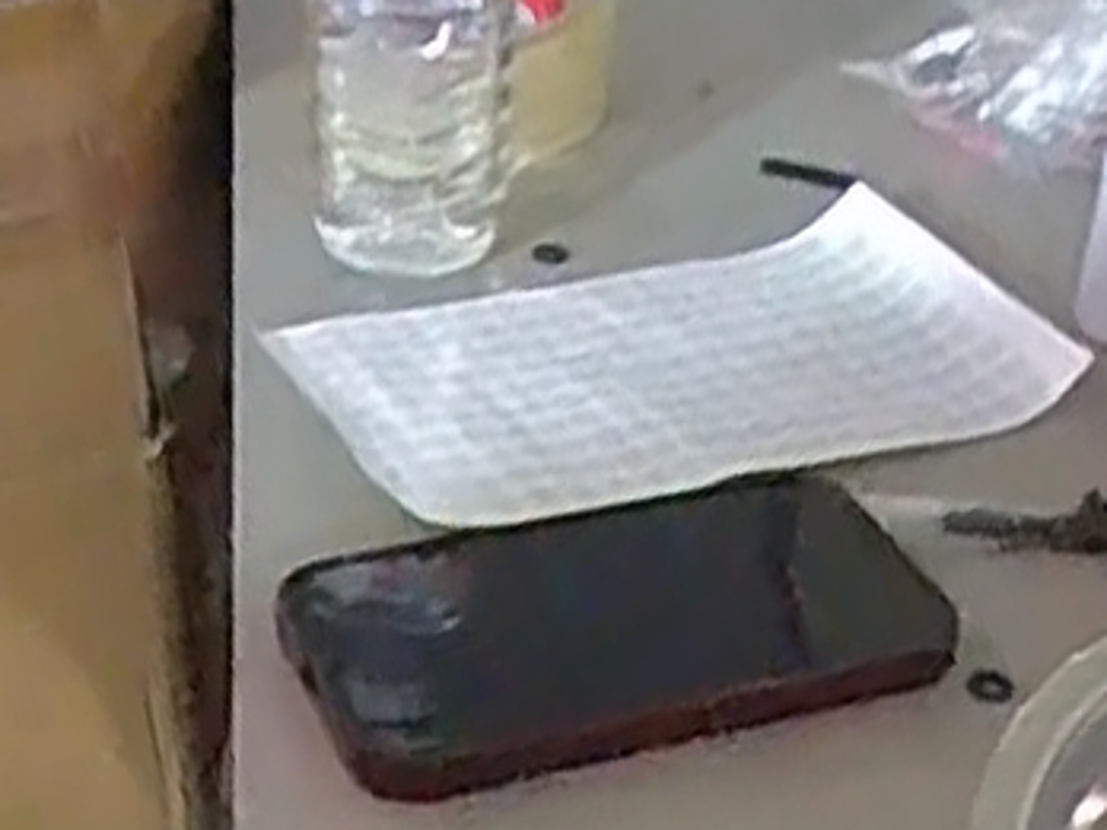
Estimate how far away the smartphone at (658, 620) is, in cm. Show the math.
Edges: (306, 697), (925, 572)
Physical span parallel to the image plane ≈ 16.0 cm
Span in the image = √((925 − 306)² + (697 − 572)²) = 631 px
Focal length ≈ 2050 px
Depth = focal length × physical span ÷ span in the image = 2050 × 16.0 ÷ 631 = 52.0 cm
